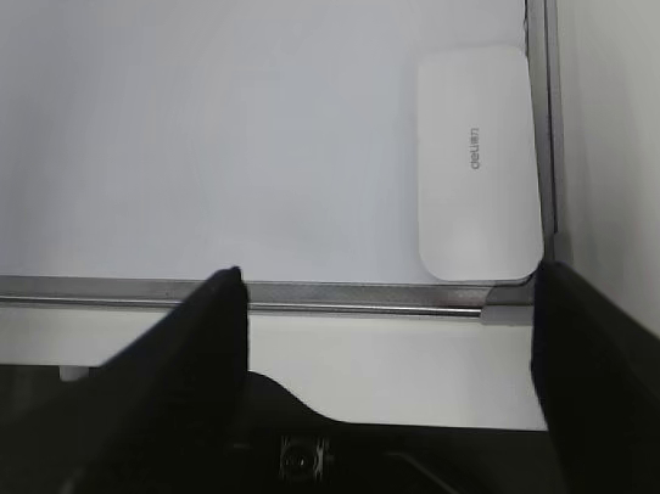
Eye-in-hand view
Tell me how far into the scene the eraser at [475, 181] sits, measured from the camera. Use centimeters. Looks like 31.7 centimeters.
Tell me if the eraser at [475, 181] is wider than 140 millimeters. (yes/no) No.
